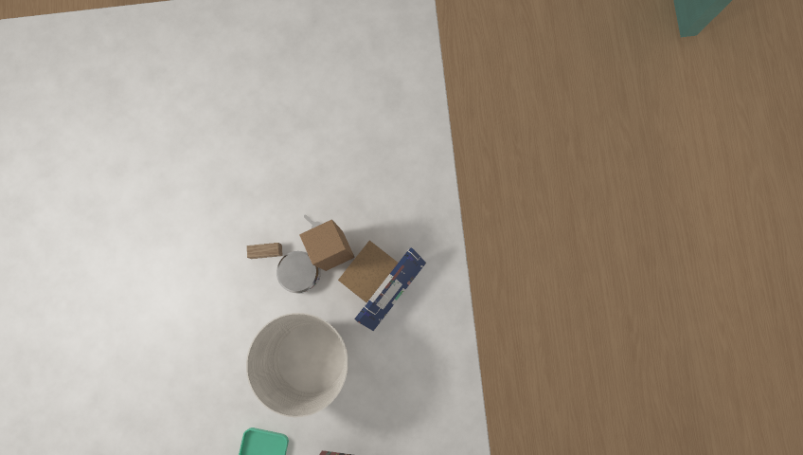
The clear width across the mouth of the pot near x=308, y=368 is 6.9 inches.
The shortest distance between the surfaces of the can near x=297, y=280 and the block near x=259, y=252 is 0.4 inches.
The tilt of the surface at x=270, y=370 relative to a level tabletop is 80 degrees.
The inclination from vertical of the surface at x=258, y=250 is 89 degrees.
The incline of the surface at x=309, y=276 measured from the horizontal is 1 degree.
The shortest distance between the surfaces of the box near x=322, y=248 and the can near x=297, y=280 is 0.3 inches.
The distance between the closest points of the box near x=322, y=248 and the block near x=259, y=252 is 2.6 inches.
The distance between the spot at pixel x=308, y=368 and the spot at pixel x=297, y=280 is 7.0 inches.
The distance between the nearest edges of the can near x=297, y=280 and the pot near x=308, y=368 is 2.2 inches.
